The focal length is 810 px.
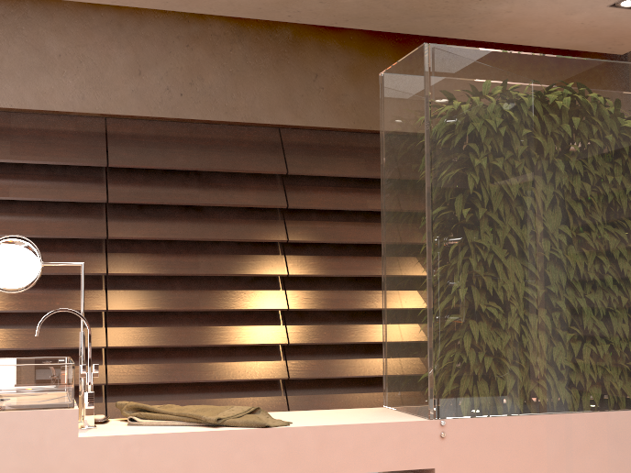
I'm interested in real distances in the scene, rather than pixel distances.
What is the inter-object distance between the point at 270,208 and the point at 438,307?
84.2 inches

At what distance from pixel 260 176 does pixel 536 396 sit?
7.64 ft

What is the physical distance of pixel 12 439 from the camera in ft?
7.02

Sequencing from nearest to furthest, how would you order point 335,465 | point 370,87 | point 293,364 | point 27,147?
point 335,465 < point 27,147 < point 293,364 < point 370,87

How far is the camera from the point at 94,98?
4.30 metres

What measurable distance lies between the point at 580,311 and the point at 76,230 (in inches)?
100

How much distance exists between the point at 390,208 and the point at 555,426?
912mm

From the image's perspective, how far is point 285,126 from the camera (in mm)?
4689

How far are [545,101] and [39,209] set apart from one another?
2605 millimetres

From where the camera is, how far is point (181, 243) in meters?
4.40

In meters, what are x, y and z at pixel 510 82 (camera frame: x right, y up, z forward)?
(0.64, 0.51, 2.75)

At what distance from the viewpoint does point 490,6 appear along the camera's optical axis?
4.27 metres

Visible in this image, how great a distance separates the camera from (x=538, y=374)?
8.82 feet

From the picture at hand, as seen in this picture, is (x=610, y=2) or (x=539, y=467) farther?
(x=610, y=2)

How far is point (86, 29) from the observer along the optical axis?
4.31 metres

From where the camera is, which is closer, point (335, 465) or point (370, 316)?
point (335, 465)

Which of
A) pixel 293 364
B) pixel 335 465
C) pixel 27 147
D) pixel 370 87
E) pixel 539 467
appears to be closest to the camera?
pixel 335 465

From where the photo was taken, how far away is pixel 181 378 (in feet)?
13.9

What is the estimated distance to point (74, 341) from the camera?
13.4 feet

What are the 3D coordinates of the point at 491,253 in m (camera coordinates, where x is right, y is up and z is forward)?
(0.57, -0.06, 2.67)

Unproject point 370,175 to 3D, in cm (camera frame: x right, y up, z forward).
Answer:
(31, 35, 469)

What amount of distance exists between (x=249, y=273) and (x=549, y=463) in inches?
84.1

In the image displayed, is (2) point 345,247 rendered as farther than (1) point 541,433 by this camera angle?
Yes
